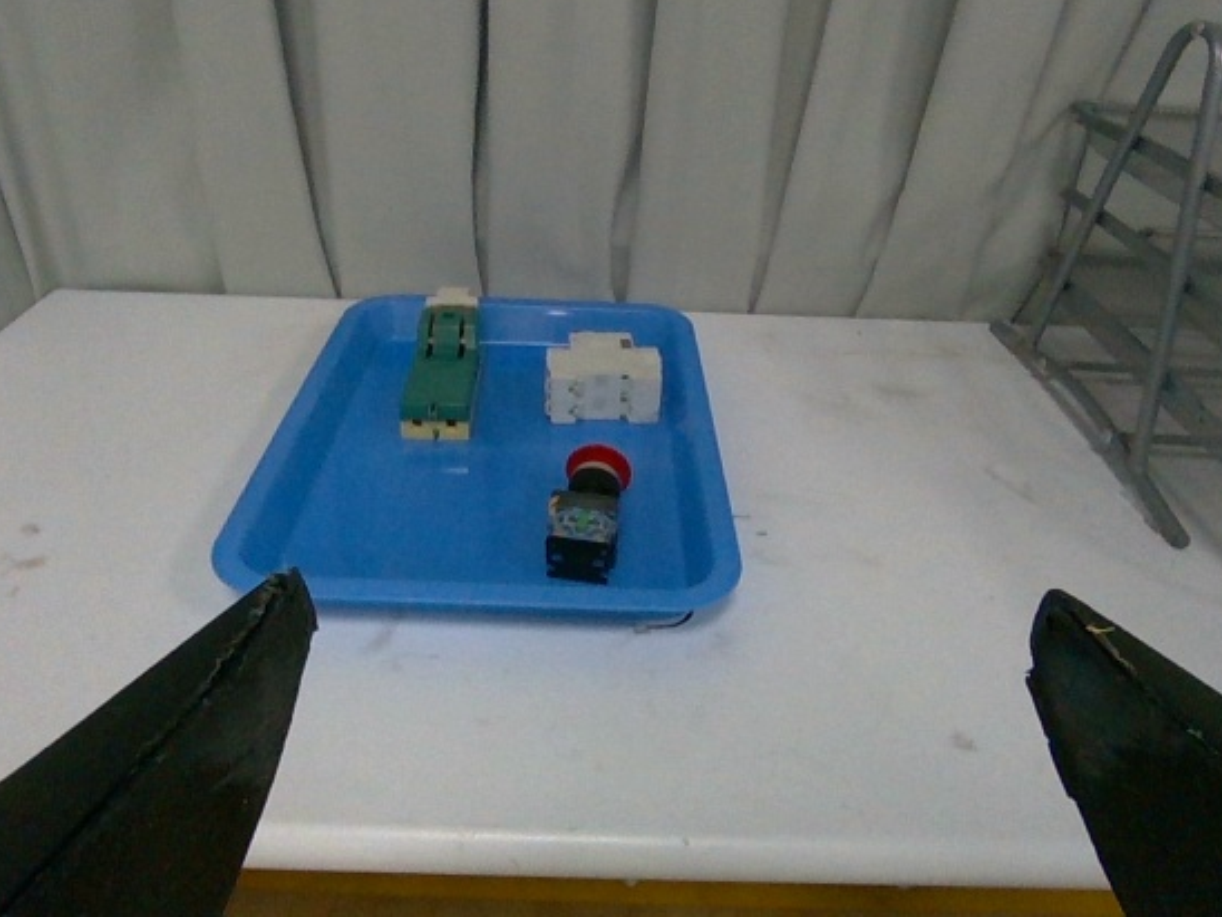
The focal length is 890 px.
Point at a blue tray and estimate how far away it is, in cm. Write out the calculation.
Position in the image: (391, 520)
Edges: (271, 445), (721, 466)
Size in the image = √((721 - 271)² + (466 - 445)²) = 450 px
Real size ≈ 26.1 cm
Depth = focal length × real size / size in the image = 890 × 26.1 / 450 = 51.6 cm
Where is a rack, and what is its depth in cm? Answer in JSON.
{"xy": [1160, 331], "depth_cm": 52.8}
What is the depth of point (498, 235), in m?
0.708
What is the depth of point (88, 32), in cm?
62.4
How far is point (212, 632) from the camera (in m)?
0.086
